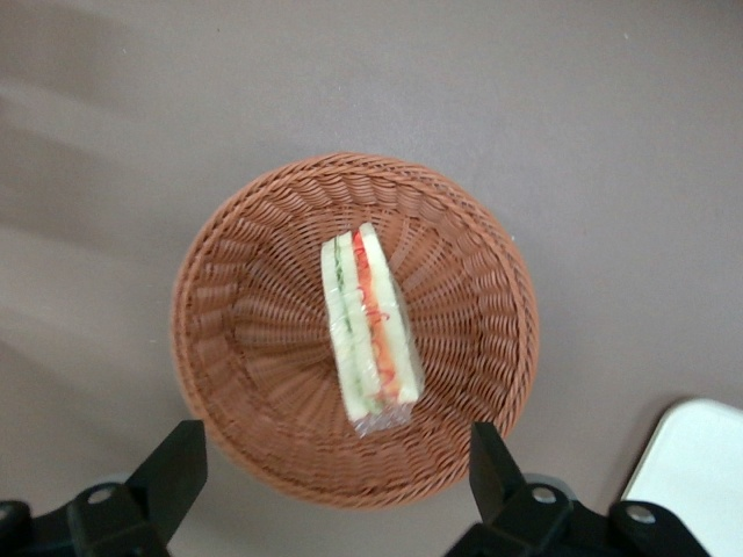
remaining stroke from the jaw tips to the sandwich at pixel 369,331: 14.3 centimetres
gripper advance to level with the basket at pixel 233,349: 23.6 centimetres
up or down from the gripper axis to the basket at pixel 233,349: down
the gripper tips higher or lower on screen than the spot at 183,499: higher
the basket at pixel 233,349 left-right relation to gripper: left
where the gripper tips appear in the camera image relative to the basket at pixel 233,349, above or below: below
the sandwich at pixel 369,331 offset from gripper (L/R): right by 1.0 centimetres
